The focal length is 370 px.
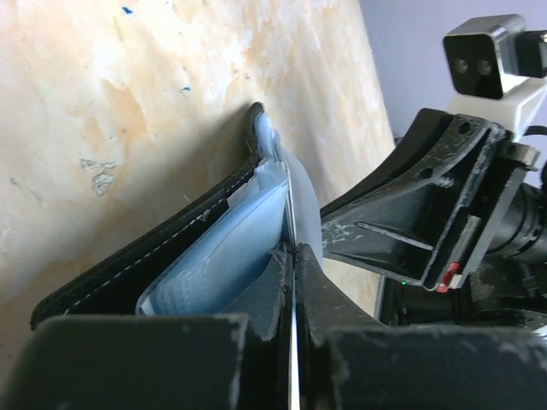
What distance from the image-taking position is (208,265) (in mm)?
111

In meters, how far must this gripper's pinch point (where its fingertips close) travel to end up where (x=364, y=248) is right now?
0.08

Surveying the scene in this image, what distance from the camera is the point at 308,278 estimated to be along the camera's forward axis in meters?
0.11

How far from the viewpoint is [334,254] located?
206 mm

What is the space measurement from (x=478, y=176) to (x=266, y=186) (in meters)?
0.13

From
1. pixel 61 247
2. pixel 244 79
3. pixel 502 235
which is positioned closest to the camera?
pixel 61 247

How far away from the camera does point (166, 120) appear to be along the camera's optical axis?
14.3cm

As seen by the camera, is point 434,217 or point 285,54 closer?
point 434,217

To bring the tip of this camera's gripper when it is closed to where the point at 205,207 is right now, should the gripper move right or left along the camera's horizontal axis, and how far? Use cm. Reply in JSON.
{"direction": "left", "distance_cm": 3.2}

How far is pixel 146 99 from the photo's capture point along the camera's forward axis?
13.5 cm

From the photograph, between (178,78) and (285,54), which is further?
(285,54)

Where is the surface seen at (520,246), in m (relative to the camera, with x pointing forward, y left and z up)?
(0.231, -0.162, -0.027)

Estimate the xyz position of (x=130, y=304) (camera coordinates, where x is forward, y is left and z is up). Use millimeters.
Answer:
(106, 40, -28)

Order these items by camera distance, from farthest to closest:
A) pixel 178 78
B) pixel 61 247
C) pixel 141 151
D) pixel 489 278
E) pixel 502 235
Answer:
pixel 489 278, pixel 502 235, pixel 178 78, pixel 141 151, pixel 61 247

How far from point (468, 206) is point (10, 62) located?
8.27 inches

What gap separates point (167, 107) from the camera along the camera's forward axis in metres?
0.14

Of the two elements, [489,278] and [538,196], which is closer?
[538,196]

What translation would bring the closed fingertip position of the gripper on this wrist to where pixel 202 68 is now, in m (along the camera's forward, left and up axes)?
(0.017, 0.040, 0.080)

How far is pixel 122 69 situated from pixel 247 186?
5.8 centimetres

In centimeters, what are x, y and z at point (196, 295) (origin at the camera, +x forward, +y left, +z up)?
(10.7, 2.2, -2.6)

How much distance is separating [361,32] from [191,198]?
1.294ft

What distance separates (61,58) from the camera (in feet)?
0.36

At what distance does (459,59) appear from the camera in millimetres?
220

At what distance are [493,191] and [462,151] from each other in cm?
3.3

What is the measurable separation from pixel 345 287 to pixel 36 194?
24.6 cm

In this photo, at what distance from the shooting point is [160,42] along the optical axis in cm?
14.4

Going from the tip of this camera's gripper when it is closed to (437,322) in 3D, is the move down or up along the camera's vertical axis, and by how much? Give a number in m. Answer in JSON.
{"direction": "down", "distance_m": 0.104}
